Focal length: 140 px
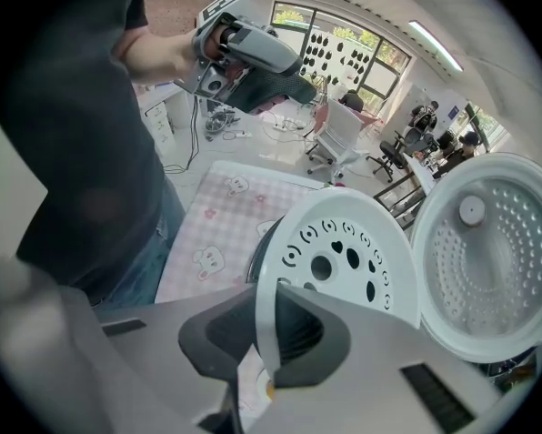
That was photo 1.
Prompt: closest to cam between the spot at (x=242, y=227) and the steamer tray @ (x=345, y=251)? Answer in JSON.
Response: {"result": "steamer tray @ (x=345, y=251)"}

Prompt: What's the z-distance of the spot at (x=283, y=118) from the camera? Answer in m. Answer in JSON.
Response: {"result_m": 2.32}

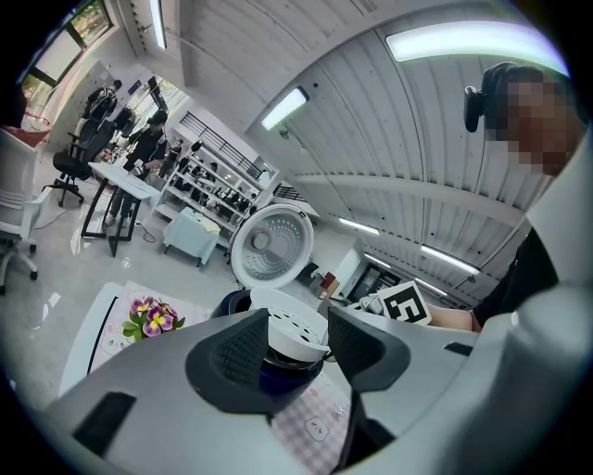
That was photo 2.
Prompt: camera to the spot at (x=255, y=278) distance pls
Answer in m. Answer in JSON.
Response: {"result_m": 0.38}

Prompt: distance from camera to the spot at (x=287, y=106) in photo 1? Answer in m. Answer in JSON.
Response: {"result_m": 2.70}

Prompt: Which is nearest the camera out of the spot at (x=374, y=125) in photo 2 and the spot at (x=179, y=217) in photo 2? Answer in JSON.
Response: {"result": "spot at (x=374, y=125) in photo 2"}

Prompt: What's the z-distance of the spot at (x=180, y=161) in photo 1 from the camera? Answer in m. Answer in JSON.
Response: {"result_m": 1.42}

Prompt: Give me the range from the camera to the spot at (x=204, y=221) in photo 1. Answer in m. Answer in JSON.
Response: {"result_m": 0.38}

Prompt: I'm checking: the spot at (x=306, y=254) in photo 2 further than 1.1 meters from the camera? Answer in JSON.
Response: {"result": false}

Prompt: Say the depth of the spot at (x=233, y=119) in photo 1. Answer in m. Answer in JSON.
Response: {"result_m": 1.95}

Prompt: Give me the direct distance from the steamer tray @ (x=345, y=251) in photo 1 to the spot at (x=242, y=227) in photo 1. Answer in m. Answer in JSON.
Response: {"result_m": 0.31}

